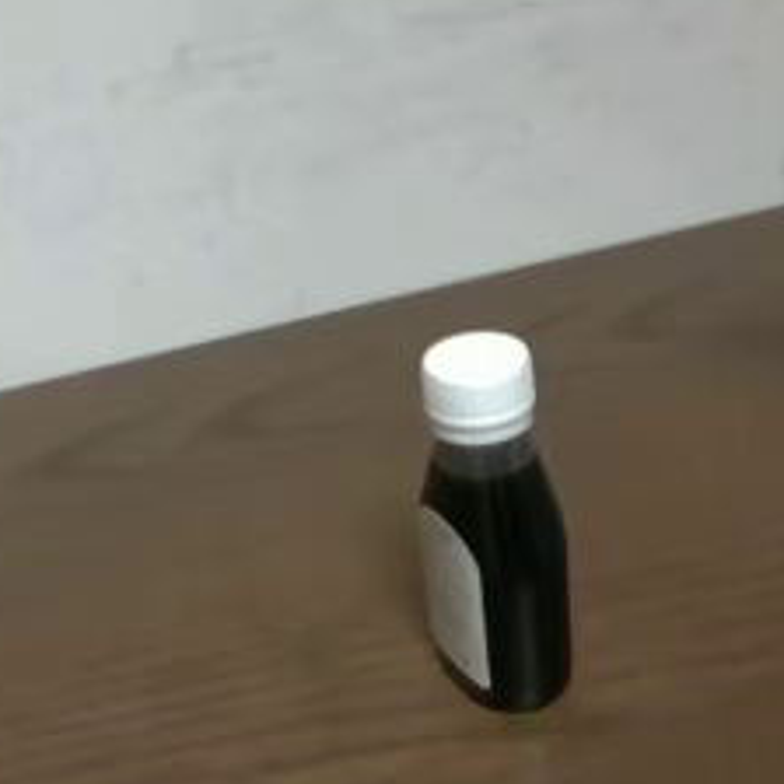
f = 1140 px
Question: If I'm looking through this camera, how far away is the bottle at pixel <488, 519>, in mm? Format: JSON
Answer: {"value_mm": 313}

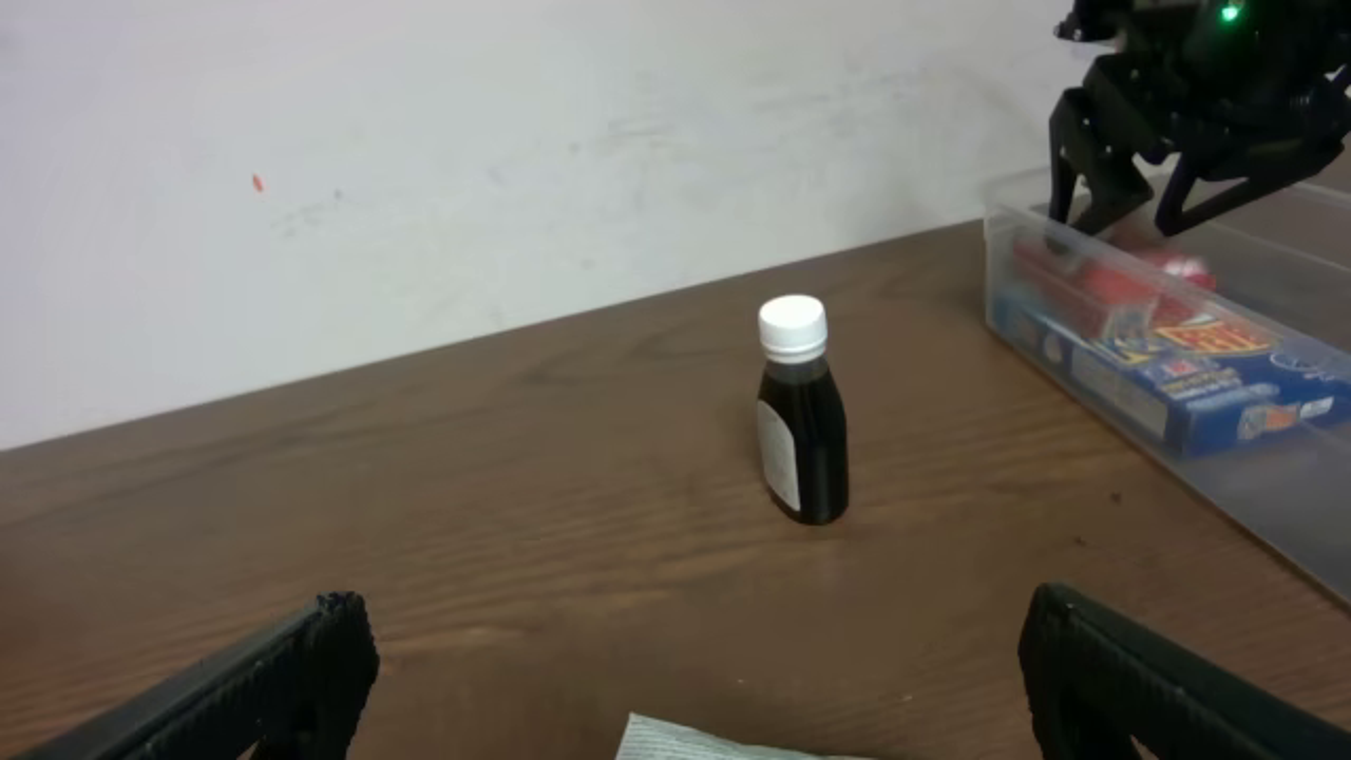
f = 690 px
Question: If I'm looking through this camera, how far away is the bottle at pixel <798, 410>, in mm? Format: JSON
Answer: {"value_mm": 313}

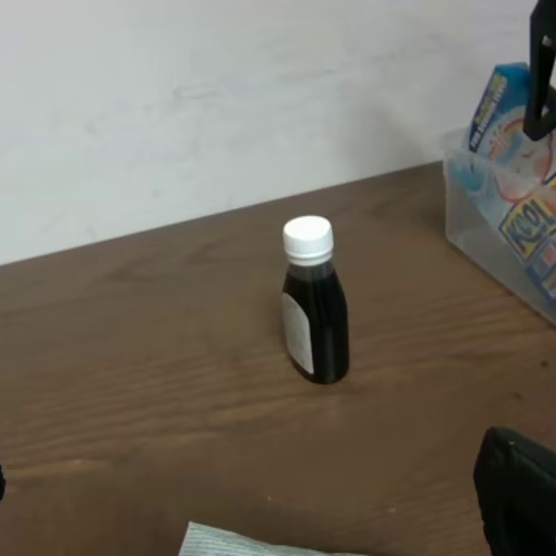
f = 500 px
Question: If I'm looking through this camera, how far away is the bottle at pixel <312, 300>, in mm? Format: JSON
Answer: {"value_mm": 314}

